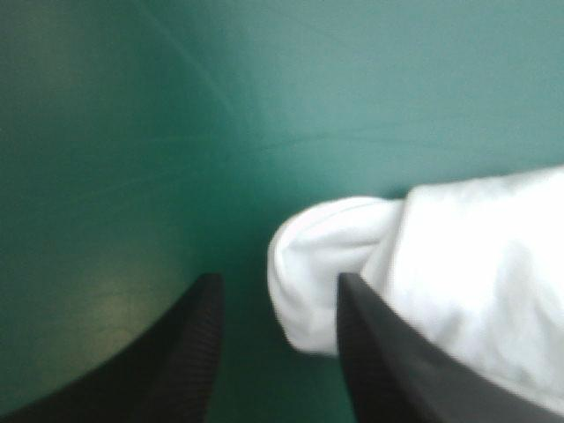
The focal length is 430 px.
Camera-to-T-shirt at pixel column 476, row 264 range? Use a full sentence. The estimated depth of the T-shirt at pixel column 476, row 264 from the camera is 14.4 centimetres.
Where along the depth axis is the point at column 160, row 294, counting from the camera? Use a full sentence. Measured from the camera, the point at column 160, row 294 is 16.0 centimetres away.
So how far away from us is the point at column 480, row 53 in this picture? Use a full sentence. The distance from the camera to the point at column 480, row 53 is 15.4 centimetres.
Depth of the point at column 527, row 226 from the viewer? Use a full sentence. The camera's distance to the point at column 527, row 226 comes out to 14.2 centimetres.
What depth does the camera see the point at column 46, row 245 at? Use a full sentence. Relative to the camera, the point at column 46, row 245 sits at a depth of 16.3 centimetres.
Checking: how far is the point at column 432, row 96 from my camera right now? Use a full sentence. In camera coordinates, the point at column 432, row 96 has a depth of 15.5 centimetres.
